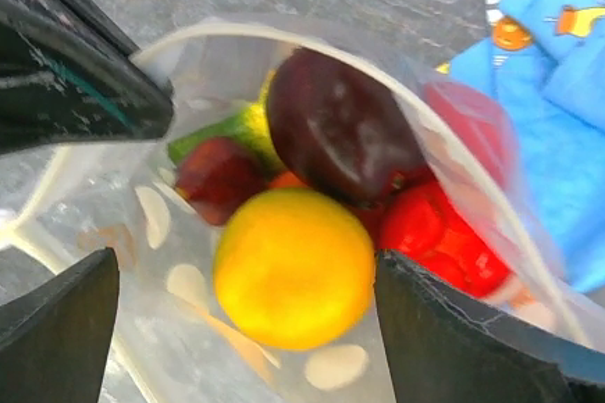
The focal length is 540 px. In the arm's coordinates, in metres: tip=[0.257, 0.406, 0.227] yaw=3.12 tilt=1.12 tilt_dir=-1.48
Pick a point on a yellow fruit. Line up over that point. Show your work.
Yellow fruit: at (294, 267)
Spot straight below the gripper: (293, 279)
Gap right in the image ~ 0.001 m
Gap up in the image ~ 0.005 m
Image right, in the arm's axes = (cos(yaw), sin(yaw)) = (cos(3.12), sin(3.12)) = (-1.000, 0.022)
Image up, in the arm's axes = (-sin(yaw), cos(yaw)) = (-0.022, -1.000)
Move = gap right * image right + gap up * image up = 0.001 * (-1.000, 0.022) + 0.005 * (-0.022, -1.000) = (-0.001, -0.005) m
Target = tip + move = (0.257, 0.406) + (-0.001, -0.005) = (0.256, 0.401) m
Length of the move = sqrt((-0.001)**2 + (-0.005)**2) = 0.005 m
Already lined up (within 0.02 m)? 0.005 < 0.02, so yes
